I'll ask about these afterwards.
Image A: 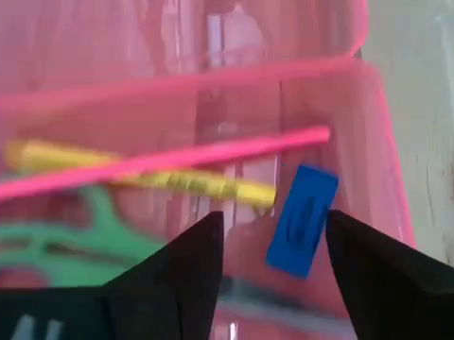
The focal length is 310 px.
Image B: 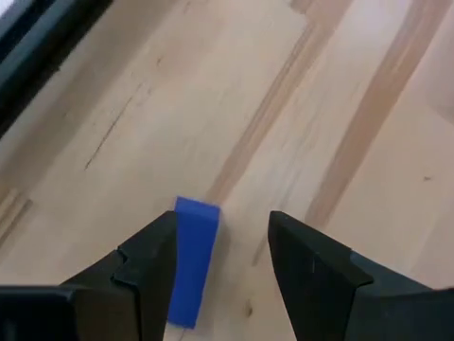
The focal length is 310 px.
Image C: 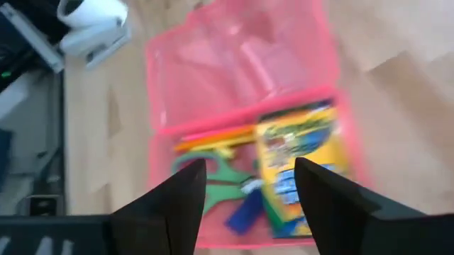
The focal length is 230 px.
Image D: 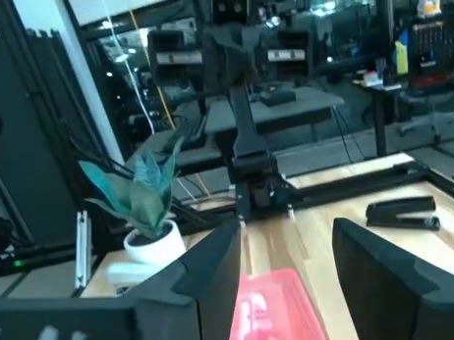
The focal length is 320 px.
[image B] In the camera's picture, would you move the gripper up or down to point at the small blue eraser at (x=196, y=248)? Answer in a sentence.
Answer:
I'd say down.
